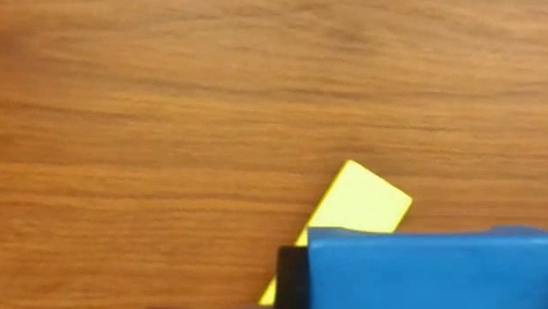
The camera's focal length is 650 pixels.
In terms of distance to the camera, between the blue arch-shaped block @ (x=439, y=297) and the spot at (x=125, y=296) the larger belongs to the spot at (x=125, y=296).
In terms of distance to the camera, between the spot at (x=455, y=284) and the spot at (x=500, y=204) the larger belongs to the spot at (x=500, y=204).
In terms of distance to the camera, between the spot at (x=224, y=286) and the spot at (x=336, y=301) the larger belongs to the spot at (x=224, y=286).
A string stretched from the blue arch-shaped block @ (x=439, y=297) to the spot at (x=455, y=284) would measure 0.005 m.
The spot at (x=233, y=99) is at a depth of 0.271 m.
